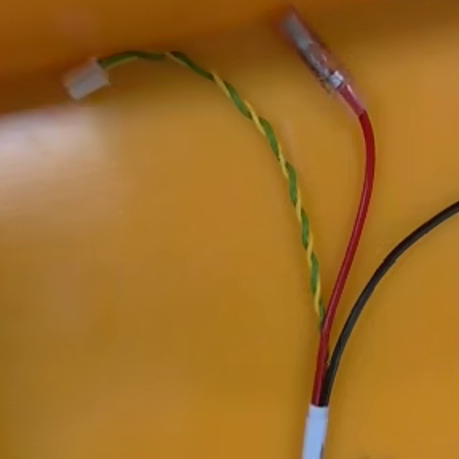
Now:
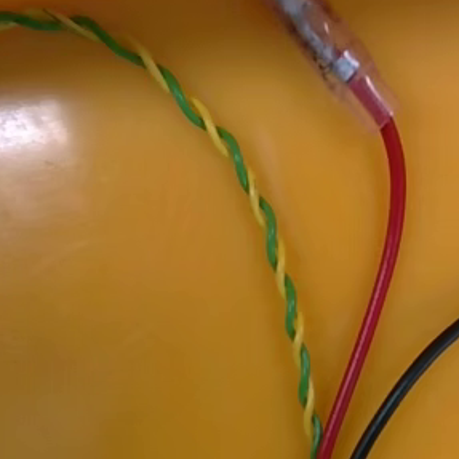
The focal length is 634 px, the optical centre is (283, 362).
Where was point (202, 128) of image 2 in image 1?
[250, 119]
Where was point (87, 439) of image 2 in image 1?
[177, 317]
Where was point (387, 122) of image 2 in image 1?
[362, 112]
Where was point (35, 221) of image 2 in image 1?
[148, 178]
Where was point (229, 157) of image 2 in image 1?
[266, 136]
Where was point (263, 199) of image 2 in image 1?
[287, 162]
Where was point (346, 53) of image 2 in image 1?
[336, 72]
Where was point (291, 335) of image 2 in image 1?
[305, 246]
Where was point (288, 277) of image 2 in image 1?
[303, 210]
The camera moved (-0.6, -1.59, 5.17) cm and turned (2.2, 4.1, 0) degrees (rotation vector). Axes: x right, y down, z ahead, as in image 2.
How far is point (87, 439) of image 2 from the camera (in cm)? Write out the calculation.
In image 1: (177, 317)
Lens distortion: small
Without the rotation = (177, 317) rotated by (-2.2, -4.1, 0) degrees = (130, 341)
Disparity in y = 341 - 439 = -98 px
Pixels from centre = 341 - 362 = -21 px
Depth = (focal length * move down - pixels from centre * move ahead) / disparity = (634 * (-1.59) - (-21) * 5.17) / (-98) = (-1008.06 - (-108.57)) / (-98) = -899.49 / (-98) = 9.2 cm
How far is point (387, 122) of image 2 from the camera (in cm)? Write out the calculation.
In image 1: (362, 112)
Lens distortion: small
Without the rotation = (362, 112) rotated by (-2.2, -4.1, 0) degrees = (315, 141)
Disparity in x = 315 - 387 = -72 px
Pixels from centre = 315 - 283 = 32 px
Depth = (focal length * move right - pixels from centre * move ahead) / disparity = (634 * (-0.6) - 32 * 5.17) / (-72) = (-380.4 - 165.44) / (-72) = -545.84 / (-72) = 7.6 cm
